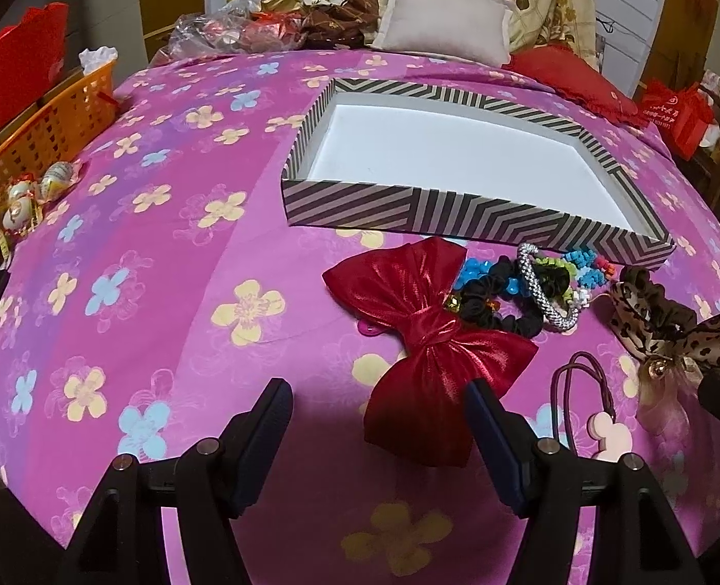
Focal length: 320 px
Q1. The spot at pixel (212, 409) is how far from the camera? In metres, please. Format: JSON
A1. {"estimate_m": 0.132}

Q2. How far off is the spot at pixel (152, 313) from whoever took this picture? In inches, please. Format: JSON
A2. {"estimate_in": 6.4}

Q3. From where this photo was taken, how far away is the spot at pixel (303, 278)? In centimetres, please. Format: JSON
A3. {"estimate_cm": 17.9}

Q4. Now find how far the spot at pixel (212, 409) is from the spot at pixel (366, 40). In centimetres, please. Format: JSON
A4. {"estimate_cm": 97.2}

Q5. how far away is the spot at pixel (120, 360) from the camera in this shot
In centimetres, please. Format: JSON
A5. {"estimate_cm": 14.2}

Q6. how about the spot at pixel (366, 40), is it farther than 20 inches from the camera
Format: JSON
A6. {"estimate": true}

